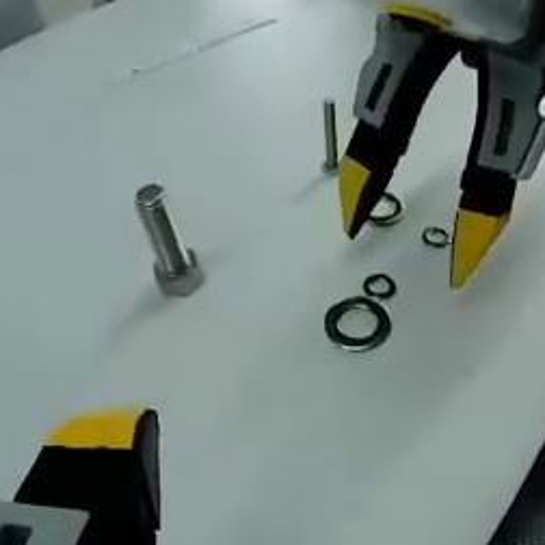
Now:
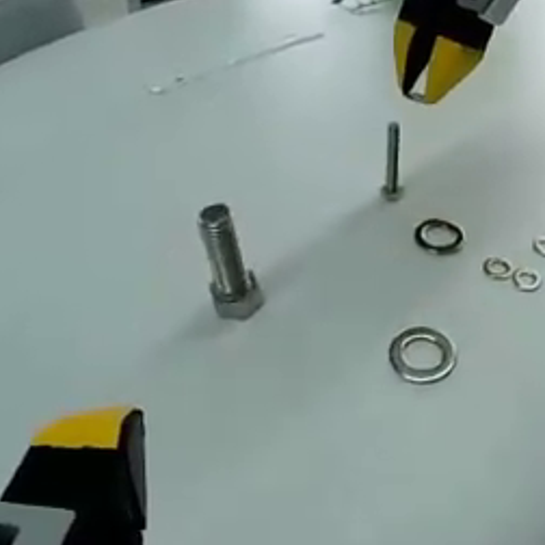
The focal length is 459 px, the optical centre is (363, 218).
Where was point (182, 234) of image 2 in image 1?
[126, 219]
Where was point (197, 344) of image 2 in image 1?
[143, 325]
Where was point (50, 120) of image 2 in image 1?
[12, 119]
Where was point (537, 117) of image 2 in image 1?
hidden
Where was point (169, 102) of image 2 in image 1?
[124, 94]
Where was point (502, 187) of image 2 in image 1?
[446, 158]
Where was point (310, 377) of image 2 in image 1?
[247, 349]
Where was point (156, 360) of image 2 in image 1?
[105, 340]
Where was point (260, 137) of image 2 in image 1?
[209, 122]
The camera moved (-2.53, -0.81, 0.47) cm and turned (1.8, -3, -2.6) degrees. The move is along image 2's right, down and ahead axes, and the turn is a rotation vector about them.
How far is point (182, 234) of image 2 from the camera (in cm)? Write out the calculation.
In image 1: (126, 219)
Lens distortion: too large to triangulate
Estimated depth ≈ 31.6 cm
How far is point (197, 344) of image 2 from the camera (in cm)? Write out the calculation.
In image 1: (143, 325)
Lens distortion: too large to triangulate
Estimated depth ≈ 24.1 cm
